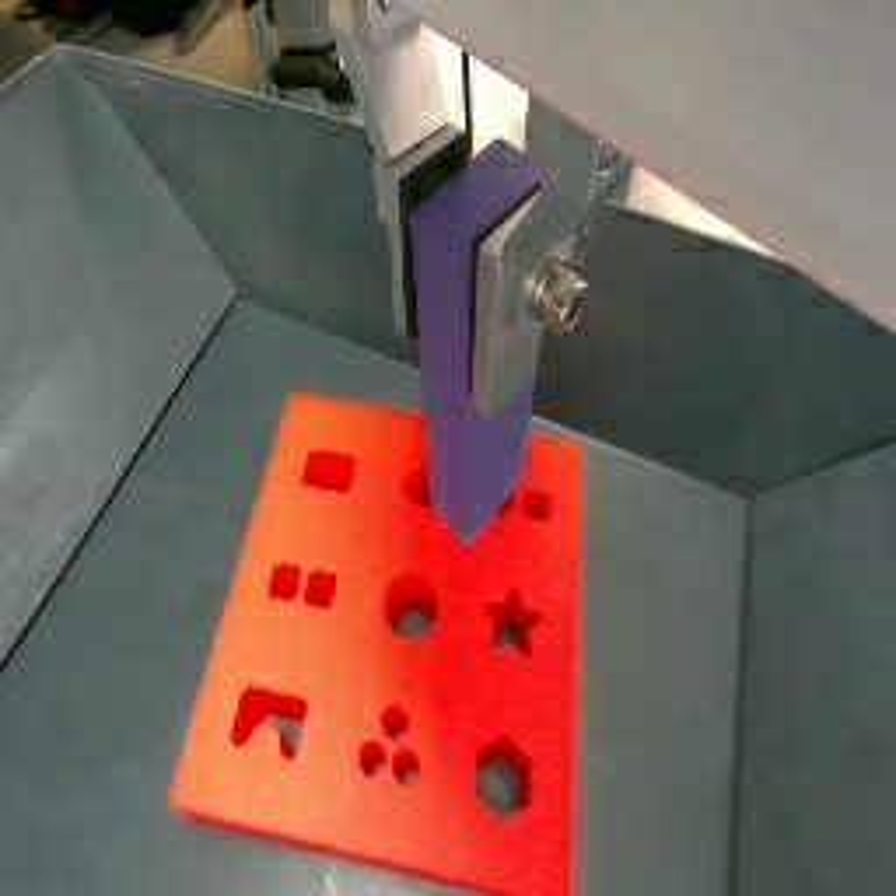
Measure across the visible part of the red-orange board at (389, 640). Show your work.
True size ≈ 22.7 cm
Opposite edges: (225, 611), (577, 675)
Size in pixels = sqrt((577 - 225)^2 + (675 - 611)^2) = 358 px
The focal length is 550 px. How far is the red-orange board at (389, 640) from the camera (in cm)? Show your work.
Distance from the camera = focal length * true size / size in pixels = 550 * 22.7 / 358 = 34.9 cm
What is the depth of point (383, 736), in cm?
32.3
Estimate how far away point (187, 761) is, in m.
0.316
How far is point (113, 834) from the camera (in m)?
0.344
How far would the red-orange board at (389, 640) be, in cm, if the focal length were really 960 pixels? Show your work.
Distance from the camera = focal length * true size / size in pixels = 960 * 22.7 / 358 = 60.9 cm
